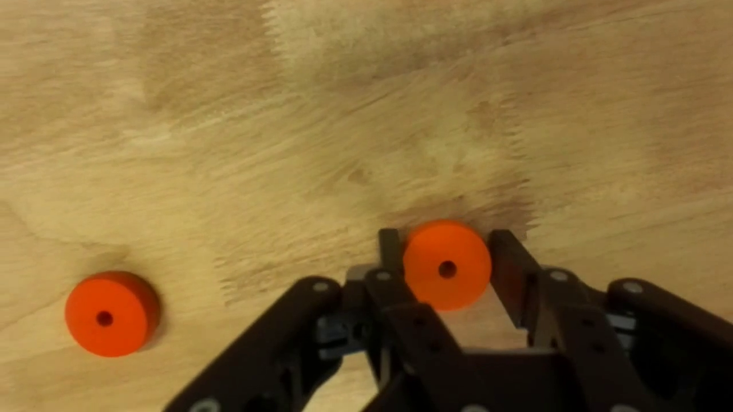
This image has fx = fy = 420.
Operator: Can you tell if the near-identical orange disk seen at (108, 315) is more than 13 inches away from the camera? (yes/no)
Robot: No
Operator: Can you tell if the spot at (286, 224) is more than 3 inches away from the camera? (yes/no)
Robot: Yes
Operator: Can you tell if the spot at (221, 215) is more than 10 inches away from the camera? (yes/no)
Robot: No
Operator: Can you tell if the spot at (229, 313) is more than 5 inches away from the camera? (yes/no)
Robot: Yes
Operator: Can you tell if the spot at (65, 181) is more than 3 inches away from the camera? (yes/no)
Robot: Yes
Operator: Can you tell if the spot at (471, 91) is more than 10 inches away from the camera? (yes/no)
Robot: No
